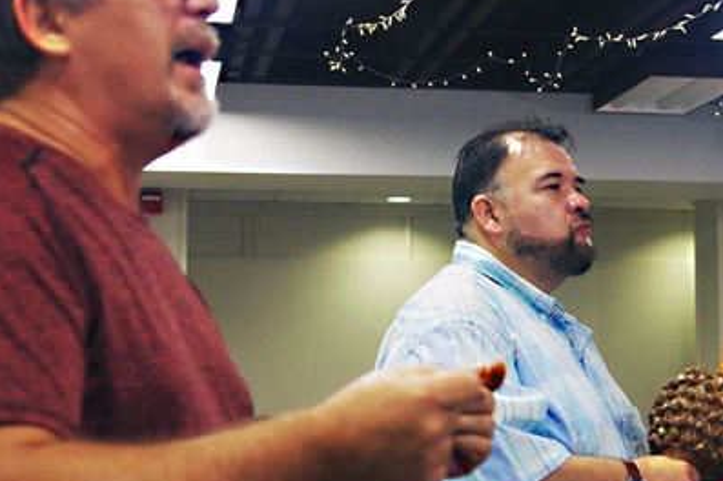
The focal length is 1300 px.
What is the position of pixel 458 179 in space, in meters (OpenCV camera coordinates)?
(0.18, -0.12, 2.47)

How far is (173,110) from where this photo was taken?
3.33ft

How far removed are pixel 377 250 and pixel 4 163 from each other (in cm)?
946

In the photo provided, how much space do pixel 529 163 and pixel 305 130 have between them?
475cm

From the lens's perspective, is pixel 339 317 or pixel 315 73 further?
pixel 339 317

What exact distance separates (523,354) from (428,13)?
3.89 metres

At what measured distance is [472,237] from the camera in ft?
7.79

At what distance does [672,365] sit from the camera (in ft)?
35.4

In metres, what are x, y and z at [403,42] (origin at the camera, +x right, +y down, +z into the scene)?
(0.21, -0.97, 6.34)

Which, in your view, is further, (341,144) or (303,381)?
(303,381)

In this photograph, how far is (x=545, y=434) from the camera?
2.03 meters

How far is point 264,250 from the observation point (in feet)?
33.6

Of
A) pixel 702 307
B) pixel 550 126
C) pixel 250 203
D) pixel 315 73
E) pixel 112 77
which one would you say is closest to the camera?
pixel 112 77

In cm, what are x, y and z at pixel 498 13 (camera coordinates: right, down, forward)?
(61, -102, 581)

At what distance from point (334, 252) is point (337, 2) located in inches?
186

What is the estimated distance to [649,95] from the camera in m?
6.56

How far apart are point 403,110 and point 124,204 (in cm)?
616

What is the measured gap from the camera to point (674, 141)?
7.38 meters

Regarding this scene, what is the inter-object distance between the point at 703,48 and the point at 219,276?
16.3 feet

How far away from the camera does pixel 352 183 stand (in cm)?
739

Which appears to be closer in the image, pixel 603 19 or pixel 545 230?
pixel 545 230

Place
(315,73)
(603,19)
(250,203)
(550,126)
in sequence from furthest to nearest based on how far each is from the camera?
(250,203) > (315,73) > (603,19) > (550,126)

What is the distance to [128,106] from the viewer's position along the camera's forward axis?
100cm
